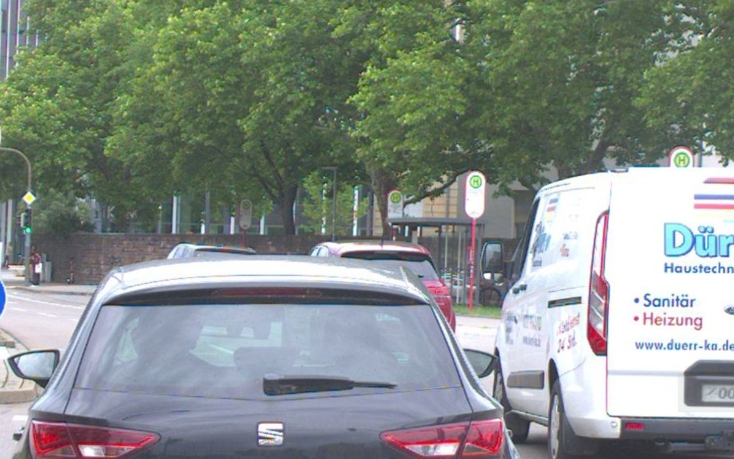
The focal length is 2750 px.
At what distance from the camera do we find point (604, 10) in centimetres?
7546

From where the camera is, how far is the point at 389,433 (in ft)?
27.0

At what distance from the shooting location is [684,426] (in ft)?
53.7

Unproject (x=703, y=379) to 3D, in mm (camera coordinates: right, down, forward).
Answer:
(1998, 884, 16346)

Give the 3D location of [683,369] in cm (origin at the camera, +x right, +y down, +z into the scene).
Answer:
(188, 82, 1630)

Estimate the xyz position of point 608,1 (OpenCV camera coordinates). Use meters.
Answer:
(6.58, -6.19, 75.26)

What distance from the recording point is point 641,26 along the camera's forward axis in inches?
2959

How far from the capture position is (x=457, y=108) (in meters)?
78.8

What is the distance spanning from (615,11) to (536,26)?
7.11 feet

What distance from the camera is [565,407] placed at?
18.3 meters

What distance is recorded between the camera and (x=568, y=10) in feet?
246

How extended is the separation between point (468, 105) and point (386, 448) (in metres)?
70.8

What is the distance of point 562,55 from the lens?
7553 centimetres

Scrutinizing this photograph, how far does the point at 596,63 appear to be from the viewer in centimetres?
7659
